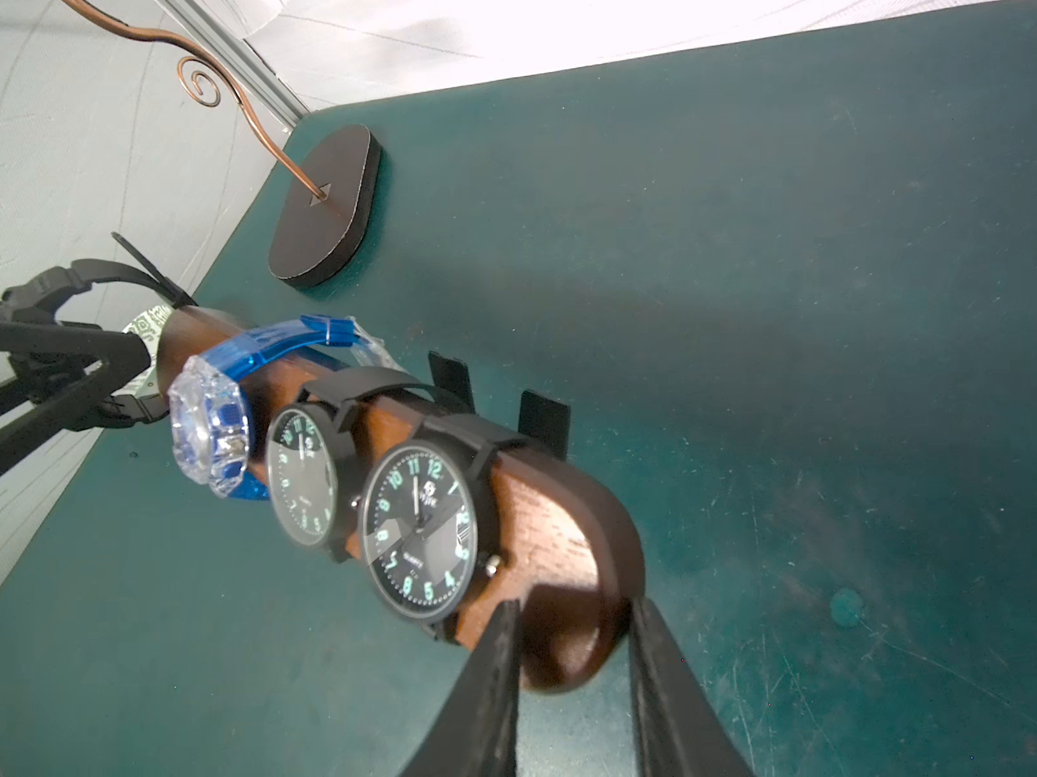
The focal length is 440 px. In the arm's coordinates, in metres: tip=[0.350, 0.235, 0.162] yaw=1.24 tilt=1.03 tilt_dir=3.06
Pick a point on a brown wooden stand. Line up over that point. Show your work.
Brown wooden stand: pixel (573, 564)
Spot straight below the gripper: (570, 626)
Error right in the picture ≈ 0.004 m
Error up in the picture ≈ 0.011 m
Picture right, in the arm's axes = (cos(yaw), sin(yaw)) = (cos(1.24), sin(1.24)) = (0.325, 0.946)
Picture up, in the arm's axes = (-sin(yaw), cos(yaw)) = (-0.946, 0.325)
Move = error right · picture right + error up · picture up = 0.004 · (0.325, 0.946) + 0.011 · (-0.946, 0.325) = (-0.009, 0.007) m
Goal = tip + move = (0.350, 0.235) + (-0.009, 0.007) = (0.341, 0.242) m
Length of the move = √((-0.009)² + 0.007²) = 0.011 m
Lined up already (within 0.02 m)? 0.011 < 0.02, so yes
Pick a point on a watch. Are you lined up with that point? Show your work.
Watch: pixel (210, 414)
Spot straight below the gripper: (570, 626)
Error right in the picture ≈ -0.118 m
Error up in the picture ≈ 0.056 m
Picture right, in the arm's axes = (cos(yaw), sin(yaw)) = (cos(1.24), sin(1.24)) = (0.325, 0.946)
Picture up, in the arm's axes = (-sin(yaw), cos(yaw)) = (-0.946, 0.325)
Move = error right · picture right + error up · picture up = -0.118 · (0.325, 0.946) + 0.056 · (-0.946, 0.325) = (-0.091, -0.093) m
Goal = tip + move = (0.350, 0.235) + (-0.091, -0.093) = (0.259, 0.142) m
Length of the move = √((-0.091)² + (-0.093)²) = 0.130 m
Lined up (within 0.02 m)? 0.130 ≥ 0.02, so no
